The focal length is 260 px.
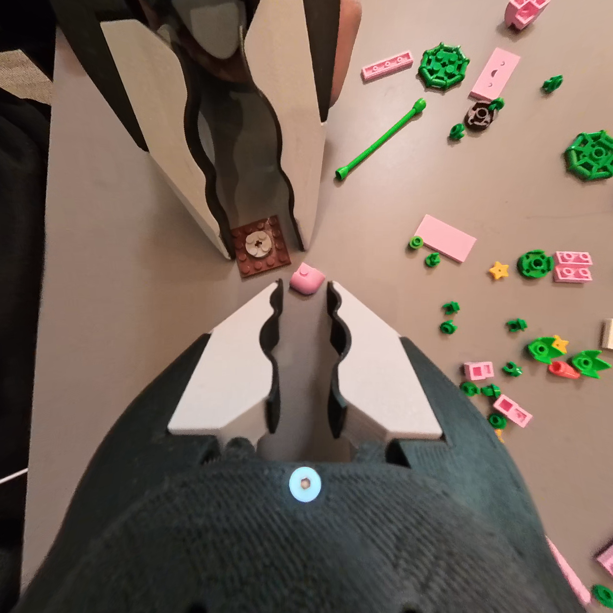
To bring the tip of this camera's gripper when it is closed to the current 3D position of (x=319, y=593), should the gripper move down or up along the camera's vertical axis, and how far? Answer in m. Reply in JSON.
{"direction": "down", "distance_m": 0.057}

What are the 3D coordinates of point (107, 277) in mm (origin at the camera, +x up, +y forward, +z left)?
(19, 171, 133)

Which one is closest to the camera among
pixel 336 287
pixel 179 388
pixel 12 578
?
pixel 179 388

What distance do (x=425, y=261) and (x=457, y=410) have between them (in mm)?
106

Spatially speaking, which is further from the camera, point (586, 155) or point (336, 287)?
point (586, 155)

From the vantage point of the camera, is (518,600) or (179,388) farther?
(179,388)

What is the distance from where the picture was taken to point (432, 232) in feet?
0.50

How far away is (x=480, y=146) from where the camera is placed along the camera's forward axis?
0.517 feet

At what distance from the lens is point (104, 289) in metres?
0.17

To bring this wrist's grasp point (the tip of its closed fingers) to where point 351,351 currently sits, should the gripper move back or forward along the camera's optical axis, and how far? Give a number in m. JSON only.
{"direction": "back", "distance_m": 0.066}

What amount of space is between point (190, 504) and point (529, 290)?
0.18 metres

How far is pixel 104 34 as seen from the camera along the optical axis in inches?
3.65

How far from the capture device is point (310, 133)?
0.381ft

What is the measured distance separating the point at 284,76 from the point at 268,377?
116 millimetres

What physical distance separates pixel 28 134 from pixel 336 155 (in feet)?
0.79

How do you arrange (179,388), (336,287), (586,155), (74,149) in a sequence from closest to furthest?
(179,388) → (336,287) → (586,155) → (74,149)

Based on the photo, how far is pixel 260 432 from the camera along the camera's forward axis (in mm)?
73

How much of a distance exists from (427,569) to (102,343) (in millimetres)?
199

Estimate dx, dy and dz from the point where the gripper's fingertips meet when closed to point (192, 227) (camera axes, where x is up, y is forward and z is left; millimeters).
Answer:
(38, 17, 75)

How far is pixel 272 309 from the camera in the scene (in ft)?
0.35

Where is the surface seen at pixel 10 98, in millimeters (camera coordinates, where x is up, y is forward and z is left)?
(175, 217, 249)

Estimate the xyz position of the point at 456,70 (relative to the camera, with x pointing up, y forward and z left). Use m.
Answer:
(0.149, 0.162, -0.095)

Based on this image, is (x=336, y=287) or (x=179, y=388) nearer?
(x=179, y=388)

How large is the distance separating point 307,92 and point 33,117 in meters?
0.26

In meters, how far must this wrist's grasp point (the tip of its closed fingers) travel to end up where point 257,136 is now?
0.11

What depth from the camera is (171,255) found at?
169 mm

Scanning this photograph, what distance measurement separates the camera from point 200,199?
129 mm
